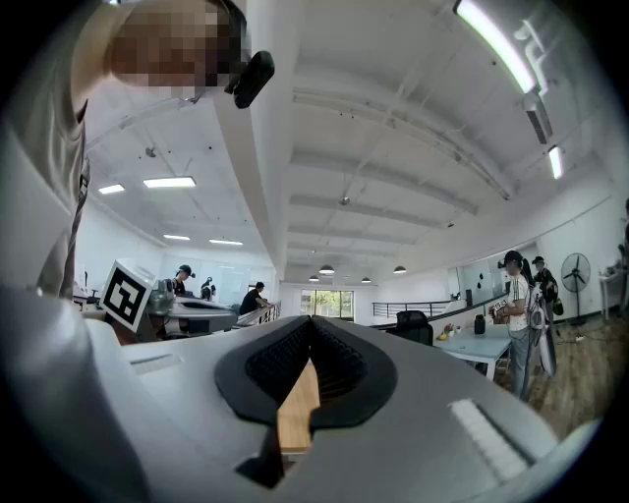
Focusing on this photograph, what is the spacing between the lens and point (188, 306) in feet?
0.63

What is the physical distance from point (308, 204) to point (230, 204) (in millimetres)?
2278

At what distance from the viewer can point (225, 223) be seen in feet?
16.37

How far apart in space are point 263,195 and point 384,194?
10.597 ft

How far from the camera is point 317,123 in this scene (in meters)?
1.90

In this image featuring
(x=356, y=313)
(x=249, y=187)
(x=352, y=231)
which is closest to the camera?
(x=249, y=187)

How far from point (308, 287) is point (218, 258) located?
155.26 inches

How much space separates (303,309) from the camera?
6.24m

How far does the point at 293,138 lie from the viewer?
2160mm

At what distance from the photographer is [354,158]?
2513mm

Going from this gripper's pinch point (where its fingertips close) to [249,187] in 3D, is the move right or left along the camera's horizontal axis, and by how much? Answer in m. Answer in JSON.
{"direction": "left", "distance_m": 0.573}

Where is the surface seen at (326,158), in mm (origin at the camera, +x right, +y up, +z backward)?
(236, 1657, -2567)

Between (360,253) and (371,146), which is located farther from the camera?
(360,253)

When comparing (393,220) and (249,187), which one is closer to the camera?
(249,187)

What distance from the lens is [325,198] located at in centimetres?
384.9

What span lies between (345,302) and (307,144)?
647.9cm

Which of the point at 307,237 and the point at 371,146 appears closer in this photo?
the point at 371,146

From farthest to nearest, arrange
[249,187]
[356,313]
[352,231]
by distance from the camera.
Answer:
[356,313] → [352,231] → [249,187]

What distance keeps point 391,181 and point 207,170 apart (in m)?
3.96

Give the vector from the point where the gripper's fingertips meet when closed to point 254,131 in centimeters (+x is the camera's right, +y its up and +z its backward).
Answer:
(-36.7, 76.7, -64.0)

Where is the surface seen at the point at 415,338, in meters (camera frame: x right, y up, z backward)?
(0.918, -0.842, -1.065)

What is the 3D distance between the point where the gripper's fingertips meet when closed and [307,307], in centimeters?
675.3

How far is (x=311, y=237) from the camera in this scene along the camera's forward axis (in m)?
5.76

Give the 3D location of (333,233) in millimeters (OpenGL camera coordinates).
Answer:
(717, 471, -5434)

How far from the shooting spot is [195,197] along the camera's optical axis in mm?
3486

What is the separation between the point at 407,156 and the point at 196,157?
4.12m

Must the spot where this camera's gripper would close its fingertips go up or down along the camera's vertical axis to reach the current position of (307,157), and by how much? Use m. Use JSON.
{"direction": "up", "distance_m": 1.691}
